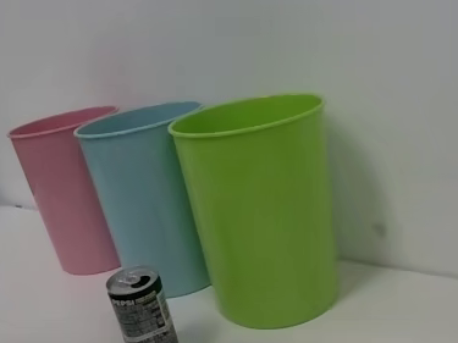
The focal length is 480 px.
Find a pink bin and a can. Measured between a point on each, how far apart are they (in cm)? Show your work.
Pink bin: at (54, 165), depth ≈ 65.7 cm
Can: at (139, 303), depth ≈ 44.7 cm
Offset in the image plane ≈ 22.4 cm
Depth offset = 65.7 − 44.7 = 21.0 cm
Total distance = √(offset in the image plane² + depth offset²) = √(22.4² + 21.0²) = 30.7 cm
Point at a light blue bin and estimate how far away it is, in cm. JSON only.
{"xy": [136, 171], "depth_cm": 55.5}
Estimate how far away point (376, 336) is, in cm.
48.4
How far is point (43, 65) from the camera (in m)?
0.837
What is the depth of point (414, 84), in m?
0.487
